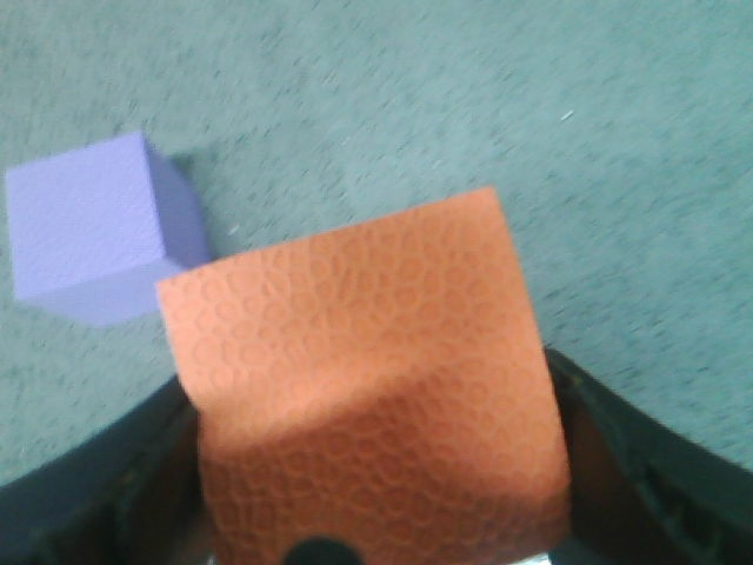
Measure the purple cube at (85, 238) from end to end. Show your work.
Actual size ≈ 8.3 cm
Opposite edges: (12, 260), (199, 206)
Size in the image = √((199 - 12)² + (260 - 206)²) = 195 px
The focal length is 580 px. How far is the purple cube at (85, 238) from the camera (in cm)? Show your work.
Distance = focal length × actual size / size in the image = 580 × 8.3 / 195 = 24.7 cm
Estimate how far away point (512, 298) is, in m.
0.095
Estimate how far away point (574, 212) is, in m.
0.277
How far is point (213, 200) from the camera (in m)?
0.294
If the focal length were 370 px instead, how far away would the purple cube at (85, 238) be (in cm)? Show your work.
Distance = focal length × actual size / size in the image = 370 × 8.3 / 195 = 15.7 cm
